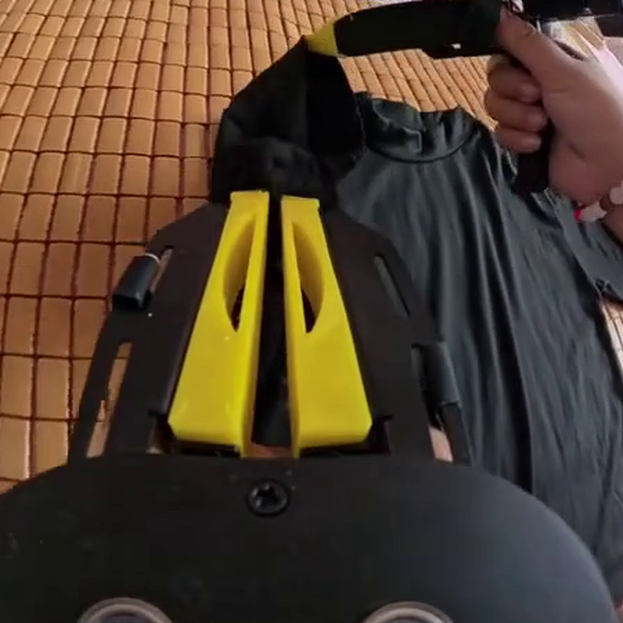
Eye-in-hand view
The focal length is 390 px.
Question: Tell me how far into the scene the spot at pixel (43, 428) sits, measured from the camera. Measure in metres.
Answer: 0.266 metres.

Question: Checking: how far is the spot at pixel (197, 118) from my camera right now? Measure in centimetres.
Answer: 40.5 centimetres.

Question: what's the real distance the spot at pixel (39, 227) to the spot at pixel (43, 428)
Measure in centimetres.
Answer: 17.9 centimetres.

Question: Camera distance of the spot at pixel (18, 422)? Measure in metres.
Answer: 0.259 metres.

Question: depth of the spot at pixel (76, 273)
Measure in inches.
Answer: 12.1 inches.

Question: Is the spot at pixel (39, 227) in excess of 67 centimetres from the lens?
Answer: No.

